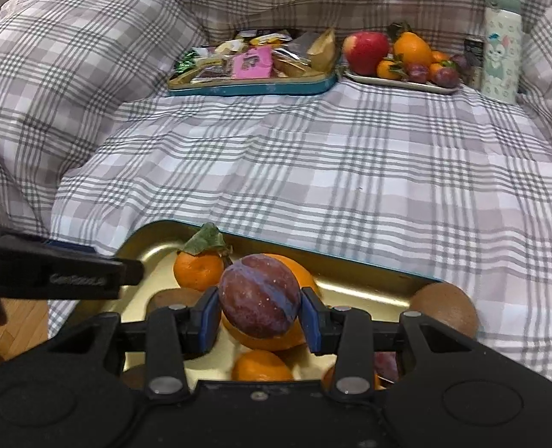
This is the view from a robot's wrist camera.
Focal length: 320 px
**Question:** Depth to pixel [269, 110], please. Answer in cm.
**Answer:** Pixel [269, 110] sits about 44.6 cm away.

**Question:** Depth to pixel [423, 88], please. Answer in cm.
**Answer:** Roughly 42.4 cm from the viewpoint.

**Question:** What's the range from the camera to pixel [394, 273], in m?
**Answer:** Close to 0.235 m.

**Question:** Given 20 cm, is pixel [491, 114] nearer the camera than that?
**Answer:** No.

